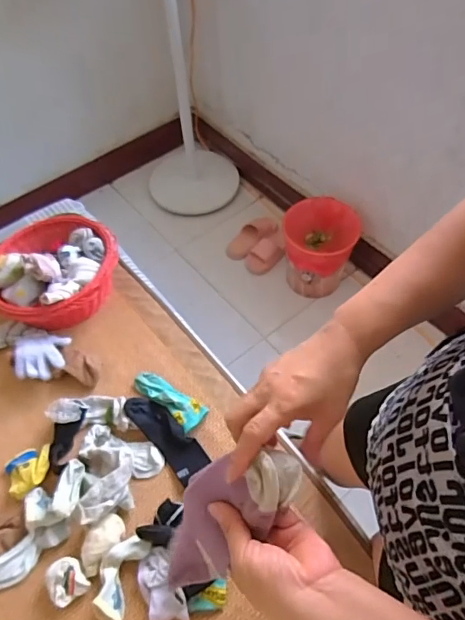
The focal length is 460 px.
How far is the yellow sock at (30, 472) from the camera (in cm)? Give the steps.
Edges: (8, 487), (49, 453)
Real size ≈ 9.6 cm
Apparent size = √((49 - 8)² + (487 - 453)²) = 53 px
Depth = focal length · real size / apparent size = 460 · 9.6 / 53 = 83.3 cm
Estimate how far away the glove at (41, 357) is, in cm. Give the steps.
Edges: (12, 358), (65, 359)
Real size ≈ 10.4 cm
Apparent size = √((65 - 12)² + (359 - 358)²) = 53 px
Depth = focal length · real size / apparent size = 460 · 10.4 / 53 = 90.3 cm
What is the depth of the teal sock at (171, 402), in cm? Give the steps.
Edges: (134, 378), (203, 423)
Real size ≈ 15.5 cm
Apparent size = √((203 - 134)² + (423 - 378)²) = 82 px
Depth = focal length · real size / apparent size = 460 · 15.5 / 82 = 87.0 cm
